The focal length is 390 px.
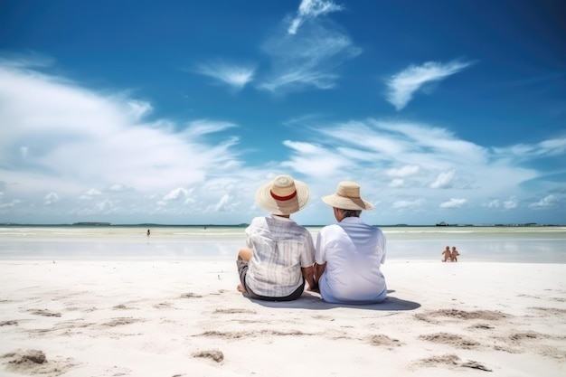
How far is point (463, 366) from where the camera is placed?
287 cm

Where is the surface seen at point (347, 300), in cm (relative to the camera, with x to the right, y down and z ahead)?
(84, 146, 505)

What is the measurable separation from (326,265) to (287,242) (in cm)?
67

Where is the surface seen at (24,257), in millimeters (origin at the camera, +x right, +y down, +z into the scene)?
(-9020, 2401, 13547)

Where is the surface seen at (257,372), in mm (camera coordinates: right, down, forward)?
(-182, 1298, 2742)

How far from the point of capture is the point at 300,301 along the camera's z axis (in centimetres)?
519

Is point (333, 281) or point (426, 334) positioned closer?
point (426, 334)

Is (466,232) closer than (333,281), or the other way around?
(333,281)

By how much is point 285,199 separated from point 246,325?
1646mm

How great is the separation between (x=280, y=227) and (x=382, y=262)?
1.41 metres

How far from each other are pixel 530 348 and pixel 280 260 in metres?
2.65

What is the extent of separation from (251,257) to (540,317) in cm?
349

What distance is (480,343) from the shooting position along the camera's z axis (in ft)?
11.3

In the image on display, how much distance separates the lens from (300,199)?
5.07 meters

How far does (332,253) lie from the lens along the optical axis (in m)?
4.82

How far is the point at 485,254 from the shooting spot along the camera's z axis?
1634cm

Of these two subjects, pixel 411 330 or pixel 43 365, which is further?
pixel 411 330

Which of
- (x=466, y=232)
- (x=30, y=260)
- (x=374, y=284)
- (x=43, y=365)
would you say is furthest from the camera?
(x=466, y=232)

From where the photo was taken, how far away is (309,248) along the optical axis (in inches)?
193

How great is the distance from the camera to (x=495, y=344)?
339 centimetres

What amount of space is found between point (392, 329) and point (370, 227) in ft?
4.30

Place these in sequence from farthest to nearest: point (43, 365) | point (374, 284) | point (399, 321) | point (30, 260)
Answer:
point (30, 260) > point (374, 284) > point (399, 321) > point (43, 365)

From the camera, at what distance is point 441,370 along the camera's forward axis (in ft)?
9.20
